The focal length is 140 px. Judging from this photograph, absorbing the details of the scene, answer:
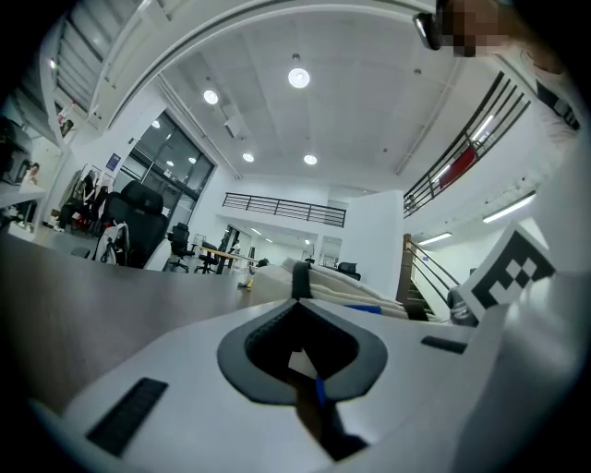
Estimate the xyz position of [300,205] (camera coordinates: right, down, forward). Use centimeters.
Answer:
(19.9, -116.9, 620.0)

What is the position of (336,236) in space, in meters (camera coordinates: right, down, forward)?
(1.635, 0.225, 5.497)

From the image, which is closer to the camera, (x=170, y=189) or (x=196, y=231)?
(x=170, y=189)

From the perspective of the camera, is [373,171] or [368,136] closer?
[368,136]

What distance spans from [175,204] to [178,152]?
202.9 centimetres

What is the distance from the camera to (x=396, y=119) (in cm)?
330.9

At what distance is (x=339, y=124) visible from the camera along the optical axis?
4179 mm

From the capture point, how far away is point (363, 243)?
2.426 meters

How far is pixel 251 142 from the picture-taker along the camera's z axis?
5.583 meters

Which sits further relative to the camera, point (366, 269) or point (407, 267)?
point (366, 269)

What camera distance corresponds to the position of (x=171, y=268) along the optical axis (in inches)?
102.70

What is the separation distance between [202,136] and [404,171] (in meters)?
8.805

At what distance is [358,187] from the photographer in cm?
602.6

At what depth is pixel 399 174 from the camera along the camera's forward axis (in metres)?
5.307

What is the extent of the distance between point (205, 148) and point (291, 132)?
11.988 feet

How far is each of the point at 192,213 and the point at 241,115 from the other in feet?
14.892

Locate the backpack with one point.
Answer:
[323,286]

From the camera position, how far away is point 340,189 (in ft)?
22.073
